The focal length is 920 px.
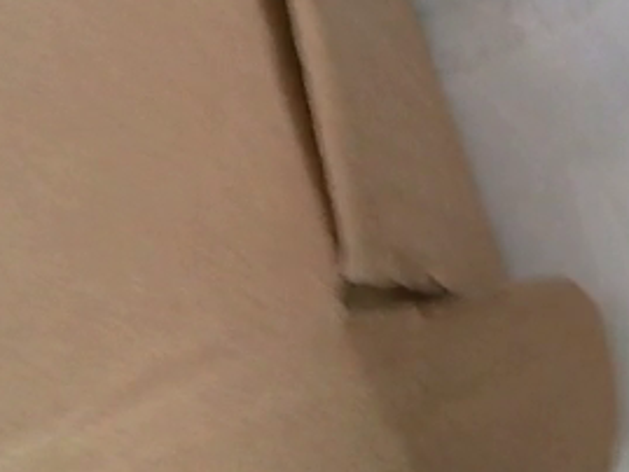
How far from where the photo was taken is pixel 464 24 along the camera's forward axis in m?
0.167

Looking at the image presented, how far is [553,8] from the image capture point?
0.158 meters

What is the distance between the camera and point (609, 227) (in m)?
0.147

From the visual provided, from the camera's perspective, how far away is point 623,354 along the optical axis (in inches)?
5.64

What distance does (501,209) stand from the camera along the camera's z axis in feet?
0.518

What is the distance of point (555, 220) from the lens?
152mm

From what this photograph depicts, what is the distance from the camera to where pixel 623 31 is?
15.0 centimetres
